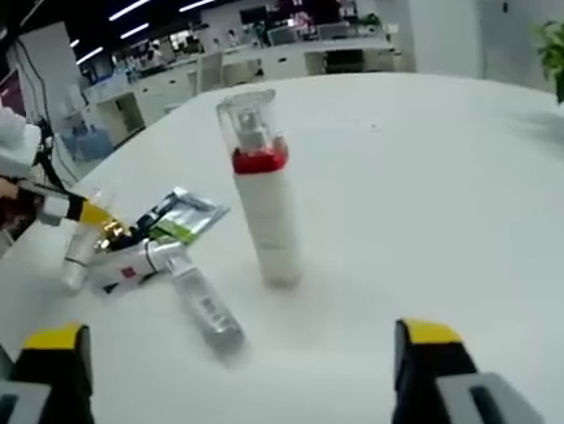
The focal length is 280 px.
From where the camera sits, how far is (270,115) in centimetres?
17.2

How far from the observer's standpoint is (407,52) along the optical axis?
2185 millimetres

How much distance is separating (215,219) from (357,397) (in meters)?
0.265

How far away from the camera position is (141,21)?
4.031 meters

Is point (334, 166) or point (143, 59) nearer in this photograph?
point (334, 166)

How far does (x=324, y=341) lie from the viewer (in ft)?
0.652

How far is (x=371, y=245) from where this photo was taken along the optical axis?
10.68 inches

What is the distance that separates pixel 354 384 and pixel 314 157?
1.141 ft

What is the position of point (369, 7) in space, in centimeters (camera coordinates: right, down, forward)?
(200.5, -417.5, 430.4)

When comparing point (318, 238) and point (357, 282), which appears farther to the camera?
point (318, 238)

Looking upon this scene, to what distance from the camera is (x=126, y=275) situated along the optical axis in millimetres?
264

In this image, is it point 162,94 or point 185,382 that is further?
point 162,94

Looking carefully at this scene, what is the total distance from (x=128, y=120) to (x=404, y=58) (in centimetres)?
369.4

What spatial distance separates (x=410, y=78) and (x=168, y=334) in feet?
3.289

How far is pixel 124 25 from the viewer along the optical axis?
3.933 m

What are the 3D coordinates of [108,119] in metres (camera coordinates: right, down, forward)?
(-2.330, -1.277, 3.030)

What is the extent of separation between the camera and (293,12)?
3.885 metres

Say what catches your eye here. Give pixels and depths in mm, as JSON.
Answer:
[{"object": "white tube", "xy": [140, 260], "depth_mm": 264}]
